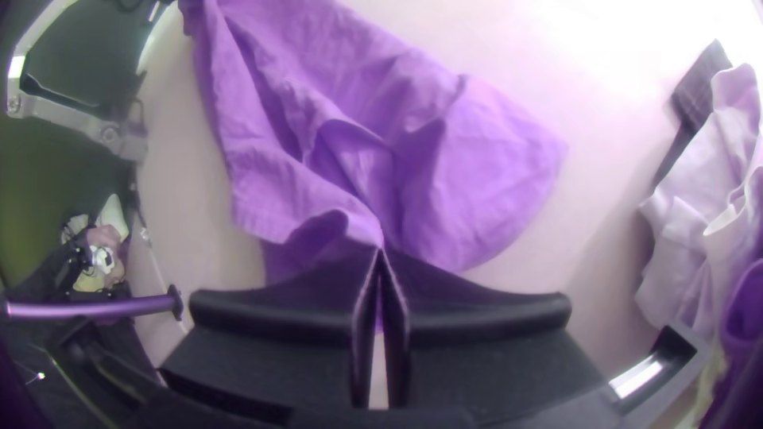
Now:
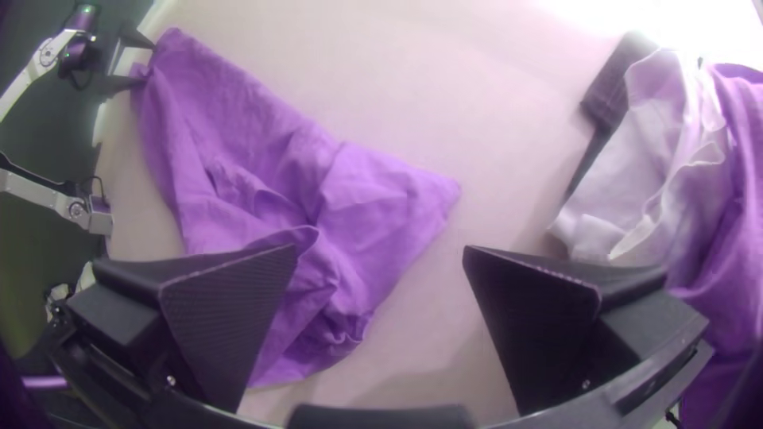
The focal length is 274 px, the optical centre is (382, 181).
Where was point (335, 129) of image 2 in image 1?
[441, 65]
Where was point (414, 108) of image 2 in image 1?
[527, 61]
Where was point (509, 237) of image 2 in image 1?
[602, 210]
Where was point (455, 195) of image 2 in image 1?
[565, 155]
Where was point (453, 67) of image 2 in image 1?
[564, 32]
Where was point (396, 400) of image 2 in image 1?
hidden
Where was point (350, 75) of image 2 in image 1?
[460, 16]
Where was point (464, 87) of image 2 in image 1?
[575, 53]
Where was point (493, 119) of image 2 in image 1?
[601, 89]
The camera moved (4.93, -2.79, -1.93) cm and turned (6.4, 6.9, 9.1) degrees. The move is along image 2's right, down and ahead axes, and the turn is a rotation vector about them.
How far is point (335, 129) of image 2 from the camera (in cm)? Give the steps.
Match in image 1: (441, 65)
Lens distortion: too large to triangulate
Depth: about 23.1 cm
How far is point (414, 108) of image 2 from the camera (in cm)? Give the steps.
Match in image 1: (527, 61)
Lens distortion: too large to triangulate
Depth: about 21.4 cm
